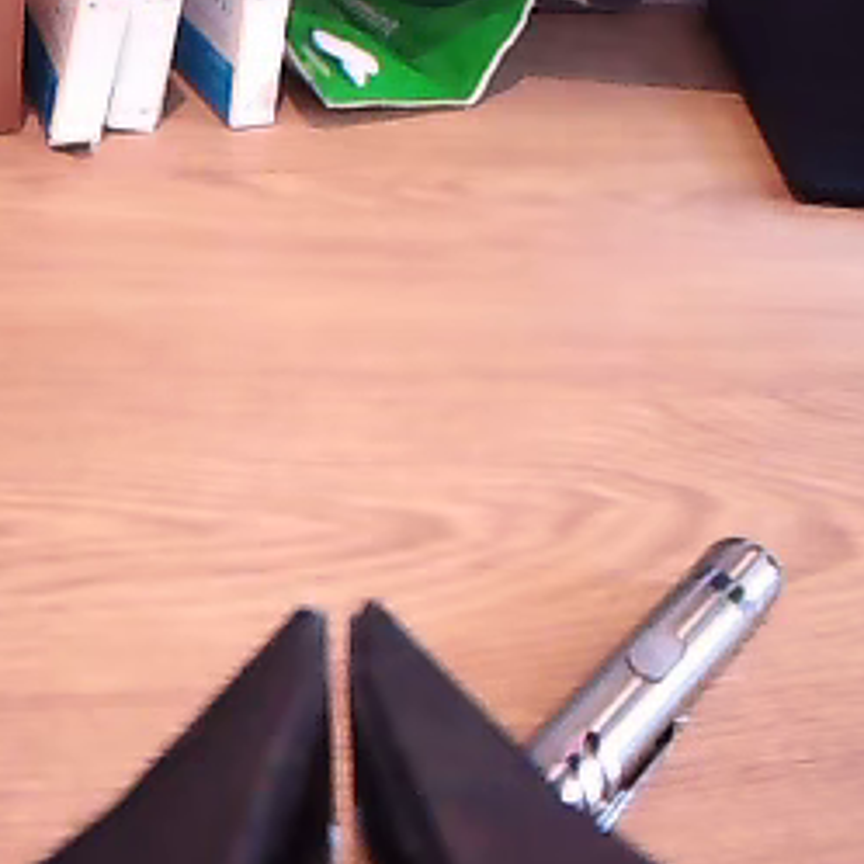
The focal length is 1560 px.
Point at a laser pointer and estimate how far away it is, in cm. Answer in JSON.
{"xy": [661, 674], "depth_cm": 29.0}
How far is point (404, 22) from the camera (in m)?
0.567
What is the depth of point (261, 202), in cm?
46.5
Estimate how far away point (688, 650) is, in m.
0.298
